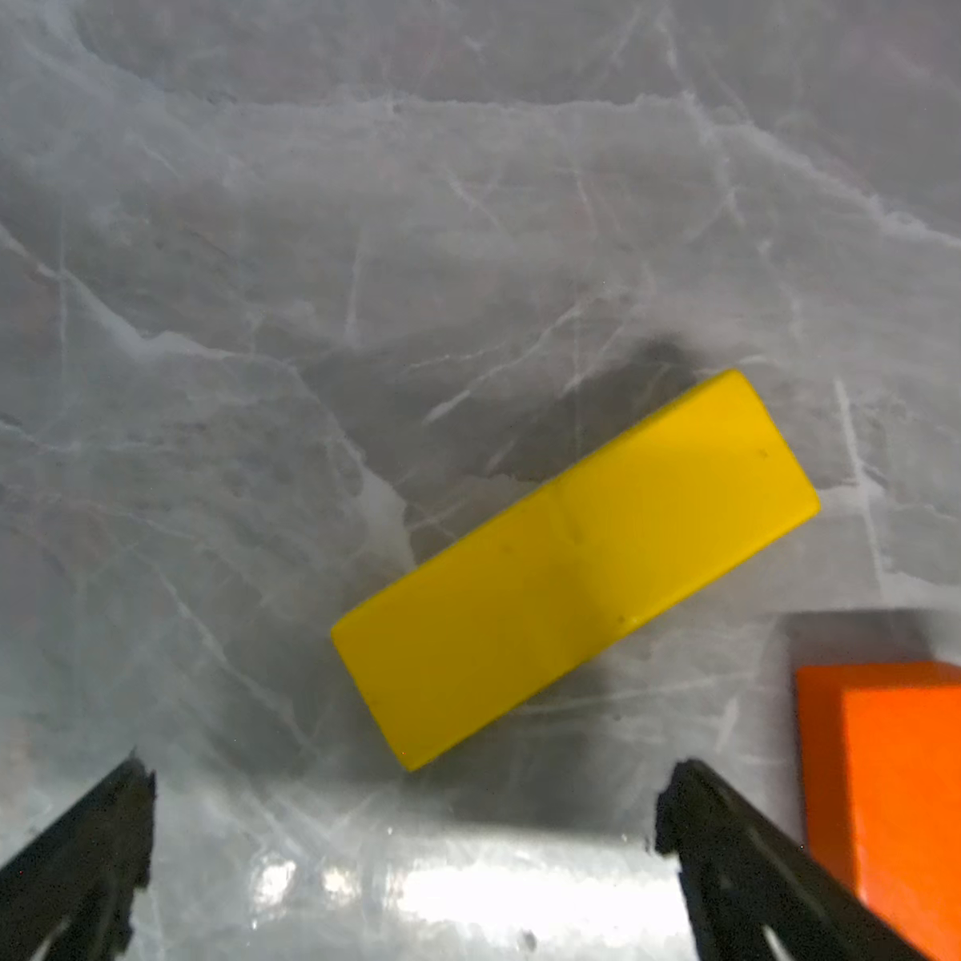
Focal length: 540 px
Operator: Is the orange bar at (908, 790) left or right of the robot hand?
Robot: right
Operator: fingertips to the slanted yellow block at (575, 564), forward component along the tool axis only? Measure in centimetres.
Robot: ~2.1 cm
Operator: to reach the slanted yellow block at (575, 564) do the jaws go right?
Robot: yes
